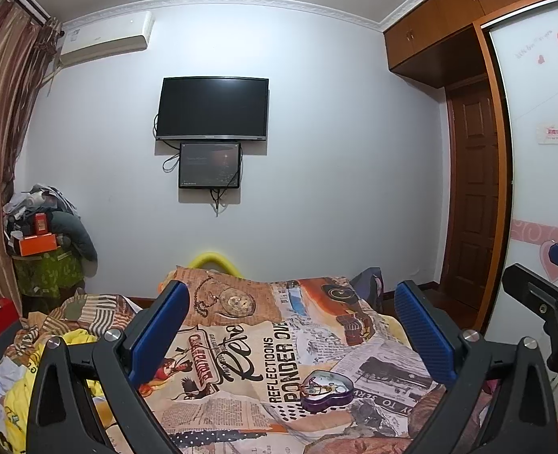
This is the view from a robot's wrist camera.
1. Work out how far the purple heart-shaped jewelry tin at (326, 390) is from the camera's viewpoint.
384 millimeters.
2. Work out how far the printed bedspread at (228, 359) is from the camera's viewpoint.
485 millimeters.
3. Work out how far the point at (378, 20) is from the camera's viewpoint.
1516 millimeters.
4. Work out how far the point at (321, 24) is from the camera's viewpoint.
1514 millimeters.
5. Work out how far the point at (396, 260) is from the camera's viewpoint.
1979 millimeters.
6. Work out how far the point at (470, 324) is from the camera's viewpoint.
1403 millimeters.
